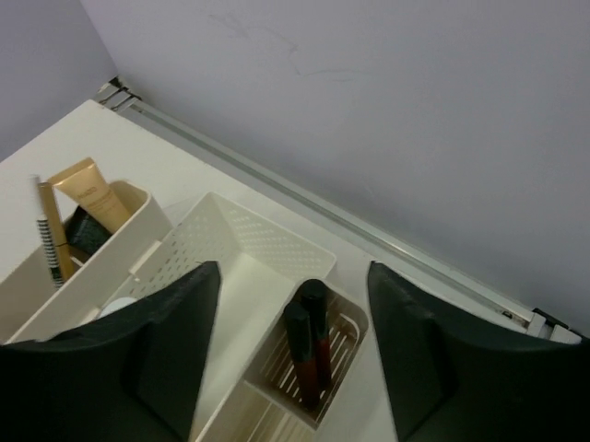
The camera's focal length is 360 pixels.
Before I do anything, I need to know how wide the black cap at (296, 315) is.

1.2 cm

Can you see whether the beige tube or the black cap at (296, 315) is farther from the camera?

the beige tube

